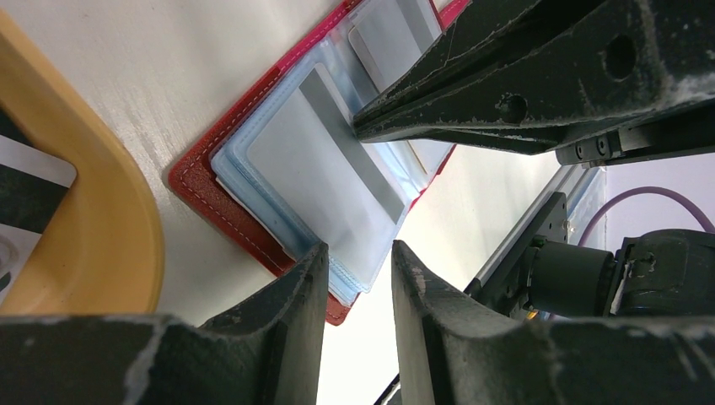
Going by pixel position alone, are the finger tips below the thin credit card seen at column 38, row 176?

Yes

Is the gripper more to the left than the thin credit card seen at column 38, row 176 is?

No

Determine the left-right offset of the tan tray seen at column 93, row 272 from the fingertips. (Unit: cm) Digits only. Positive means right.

-6.9

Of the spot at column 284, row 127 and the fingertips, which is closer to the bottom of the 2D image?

The fingertips

